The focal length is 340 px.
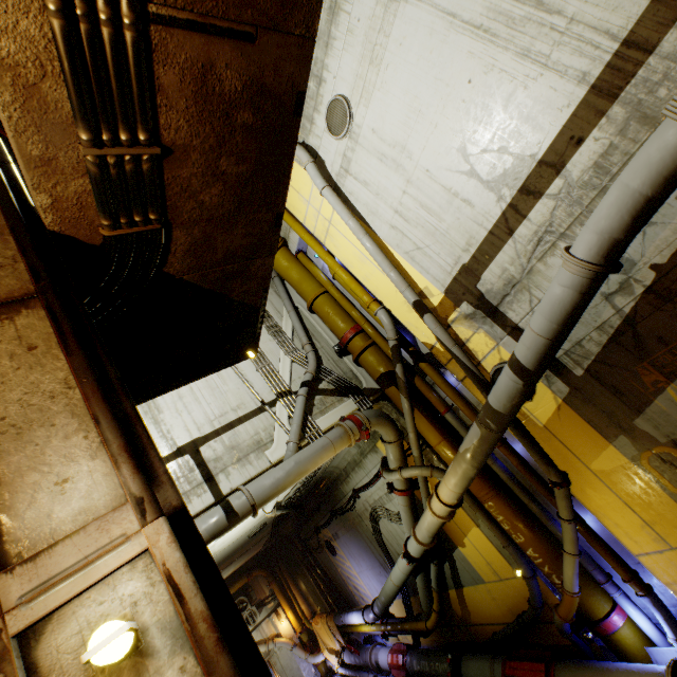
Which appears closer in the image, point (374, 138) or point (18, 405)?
point (18, 405)

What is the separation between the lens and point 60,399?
1616 millimetres

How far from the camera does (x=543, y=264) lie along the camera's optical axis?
536 centimetres

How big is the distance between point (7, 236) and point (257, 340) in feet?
10.4

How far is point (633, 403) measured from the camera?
16.7 feet

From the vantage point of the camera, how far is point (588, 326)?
518 cm

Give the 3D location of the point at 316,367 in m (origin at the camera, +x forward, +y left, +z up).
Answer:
(8.96, 0.57, -0.77)

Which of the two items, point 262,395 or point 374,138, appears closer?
point 374,138

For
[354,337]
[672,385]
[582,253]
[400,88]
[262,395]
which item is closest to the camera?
[582,253]

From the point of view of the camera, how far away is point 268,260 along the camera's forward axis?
13.1 ft

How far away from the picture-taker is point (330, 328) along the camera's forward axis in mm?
9836

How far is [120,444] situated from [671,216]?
6009mm

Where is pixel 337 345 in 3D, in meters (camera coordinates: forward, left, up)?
(9.44, 0.01, -0.19)

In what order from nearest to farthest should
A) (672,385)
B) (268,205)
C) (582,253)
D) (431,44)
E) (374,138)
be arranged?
(268,205) < (582,253) < (672,385) < (431,44) < (374,138)

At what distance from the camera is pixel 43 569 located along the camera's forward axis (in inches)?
47.2

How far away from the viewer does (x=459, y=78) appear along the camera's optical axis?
5.34 metres

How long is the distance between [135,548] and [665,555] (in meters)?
7.86

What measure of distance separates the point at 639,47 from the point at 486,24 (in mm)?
2021

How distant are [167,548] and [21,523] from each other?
1.83 ft

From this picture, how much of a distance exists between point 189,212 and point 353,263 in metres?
5.94

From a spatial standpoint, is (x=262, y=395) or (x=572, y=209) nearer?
(x=572, y=209)

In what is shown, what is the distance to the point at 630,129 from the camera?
4.14 metres

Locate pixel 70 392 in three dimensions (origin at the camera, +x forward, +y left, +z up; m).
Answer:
(1.65, 1.31, -0.27)
